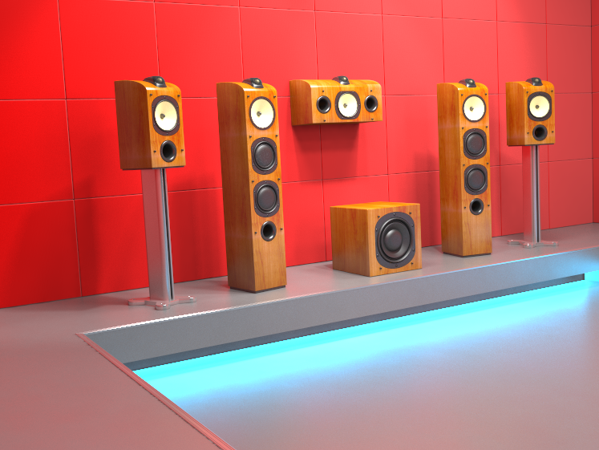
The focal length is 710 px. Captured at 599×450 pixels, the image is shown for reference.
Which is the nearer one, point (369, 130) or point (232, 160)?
point (232, 160)

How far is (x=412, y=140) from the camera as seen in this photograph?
4.66 meters

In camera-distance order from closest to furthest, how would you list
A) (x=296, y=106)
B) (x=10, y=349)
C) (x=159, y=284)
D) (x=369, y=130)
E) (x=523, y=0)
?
(x=10, y=349)
(x=159, y=284)
(x=296, y=106)
(x=369, y=130)
(x=523, y=0)

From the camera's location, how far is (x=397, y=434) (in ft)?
7.66

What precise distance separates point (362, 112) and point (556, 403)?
2116 millimetres

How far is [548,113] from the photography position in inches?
176

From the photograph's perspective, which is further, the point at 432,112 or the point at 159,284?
the point at 432,112

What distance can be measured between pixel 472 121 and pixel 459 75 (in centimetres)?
75

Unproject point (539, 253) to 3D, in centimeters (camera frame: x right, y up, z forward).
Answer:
(143, -17, 431)

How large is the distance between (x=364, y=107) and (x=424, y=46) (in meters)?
0.82

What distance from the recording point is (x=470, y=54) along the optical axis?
192 inches

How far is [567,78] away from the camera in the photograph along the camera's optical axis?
540 cm

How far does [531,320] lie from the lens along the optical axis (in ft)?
12.2

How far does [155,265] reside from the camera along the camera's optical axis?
3.30 meters

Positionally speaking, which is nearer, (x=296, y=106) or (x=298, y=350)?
(x=298, y=350)

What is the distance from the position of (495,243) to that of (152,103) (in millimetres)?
2651

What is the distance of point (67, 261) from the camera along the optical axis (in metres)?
3.54

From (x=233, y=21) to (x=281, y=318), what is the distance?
5.63 ft

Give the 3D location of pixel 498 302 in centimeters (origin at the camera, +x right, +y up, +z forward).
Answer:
(115, -45, 418)

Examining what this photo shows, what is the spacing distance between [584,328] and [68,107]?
2760 millimetres

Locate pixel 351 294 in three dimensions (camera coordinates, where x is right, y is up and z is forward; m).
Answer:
(0.25, -0.34, 3.50)

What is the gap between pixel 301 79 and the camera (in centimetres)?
406

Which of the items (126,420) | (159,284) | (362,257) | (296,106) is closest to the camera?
(126,420)
